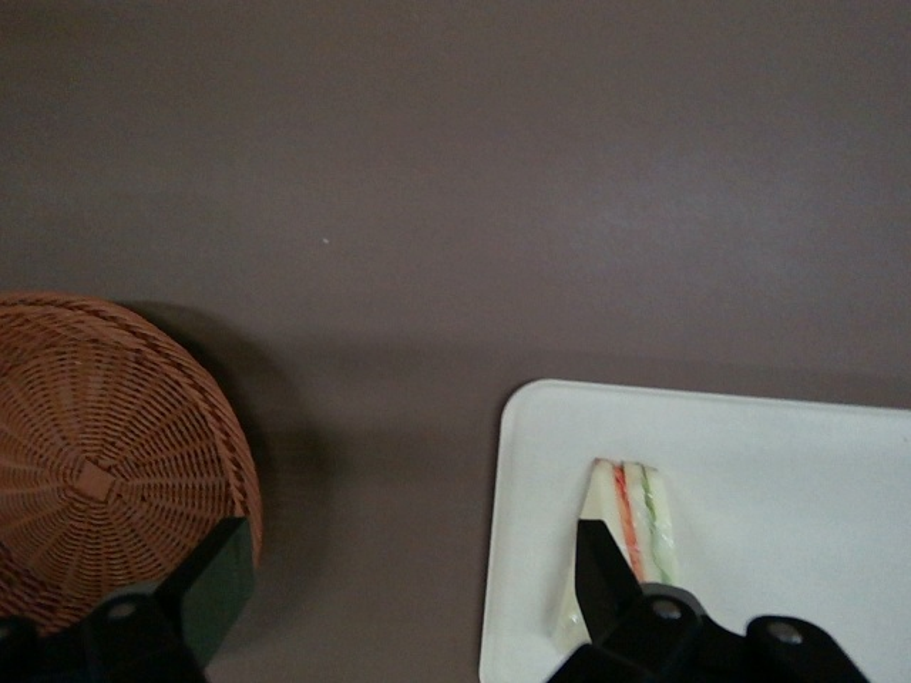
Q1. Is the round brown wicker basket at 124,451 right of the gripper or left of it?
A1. Looks like left.

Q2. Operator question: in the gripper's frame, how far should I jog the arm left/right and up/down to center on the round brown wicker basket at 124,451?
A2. The gripper should go 23.8 cm left and 6.5 cm down.

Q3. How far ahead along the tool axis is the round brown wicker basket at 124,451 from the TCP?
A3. Close to 24.2 cm.

